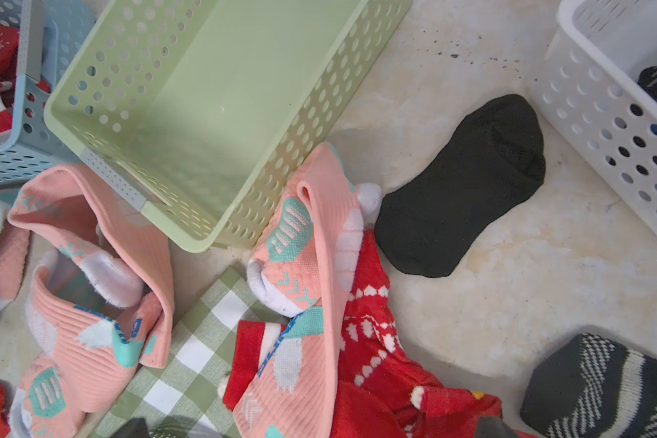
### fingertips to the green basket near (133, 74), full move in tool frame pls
left by 175 mm, up by 75 mm and forward by 283 mm

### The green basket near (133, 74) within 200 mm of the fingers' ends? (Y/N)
N

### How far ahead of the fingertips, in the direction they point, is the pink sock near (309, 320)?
142 mm

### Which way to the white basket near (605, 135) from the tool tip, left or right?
right

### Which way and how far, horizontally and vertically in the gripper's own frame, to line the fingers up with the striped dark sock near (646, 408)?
right by 213 mm and down by 100 mm

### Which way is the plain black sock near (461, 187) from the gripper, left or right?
right

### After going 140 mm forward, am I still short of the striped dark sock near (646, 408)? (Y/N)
N

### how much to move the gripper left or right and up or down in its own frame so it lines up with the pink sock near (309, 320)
left by 6 mm and down by 84 mm

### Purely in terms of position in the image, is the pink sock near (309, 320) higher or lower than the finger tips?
higher

